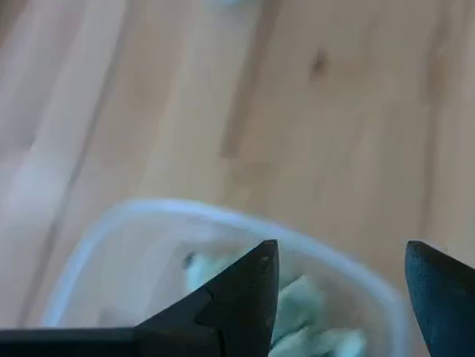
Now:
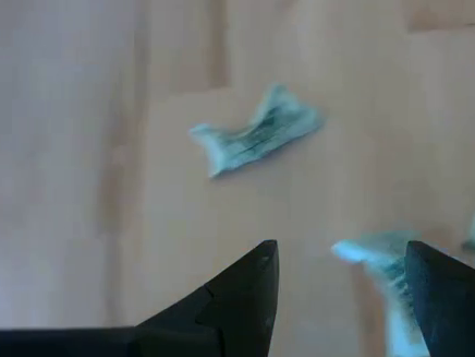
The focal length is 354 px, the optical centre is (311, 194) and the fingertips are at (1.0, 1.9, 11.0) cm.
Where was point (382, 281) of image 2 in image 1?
out of view
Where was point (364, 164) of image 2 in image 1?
out of view
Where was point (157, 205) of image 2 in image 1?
out of view
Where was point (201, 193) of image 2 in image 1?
out of view
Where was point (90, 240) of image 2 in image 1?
[413, 108]
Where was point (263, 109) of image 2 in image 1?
out of view
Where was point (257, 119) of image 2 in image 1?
out of view
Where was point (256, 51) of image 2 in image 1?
out of view
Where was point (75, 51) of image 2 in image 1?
out of view
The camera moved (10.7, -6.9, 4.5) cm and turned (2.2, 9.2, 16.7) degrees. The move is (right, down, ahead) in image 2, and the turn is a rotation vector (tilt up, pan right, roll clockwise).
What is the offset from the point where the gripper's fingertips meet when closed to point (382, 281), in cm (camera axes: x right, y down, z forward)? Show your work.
In image 1: out of view, so can't triangulate
Depth by eye ≈ 13.5 cm
Right of the camera = (x − centre x) × depth ÷ focal length = (382 − 311) × 13.5 ÷ 354 = 2.7 cm
Down from the camera = (y − centre y) × depth ÷ focal length = (281 − 194) × 13.5 ÷ 354 = 3.3 cm
From the fingertips = (right, down, depth) − fingertips = (2.7, 3.3, 13.5) − (1.0, 1.9, 11.0) = (1.7, 1.4, 2.5) cm
If I closed now, would that point be between the fingertips? no
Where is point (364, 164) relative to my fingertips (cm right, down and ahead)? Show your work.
In image 1: out of view, so can't triangulate
Depth by eye ≈ 15.3 cm
Right of the camera = (x − centre x) × depth ÷ focal length = (364 − 311) × 15.3 ÷ 354 = 2.3 cm
Down from the camera = (y − centre y) × depth ÷ focal length = (164 − 194) × 15.3 ÷ 354 = -1.3 cm
From the fingertips = (right, down, depth) − fingertips = (2.3, -1.3, 15.3) − (1.0, 1.9, 11.0) = (1.3, -3.2, 4.3) cm
If I closed now, would that point be between the fingertips? no
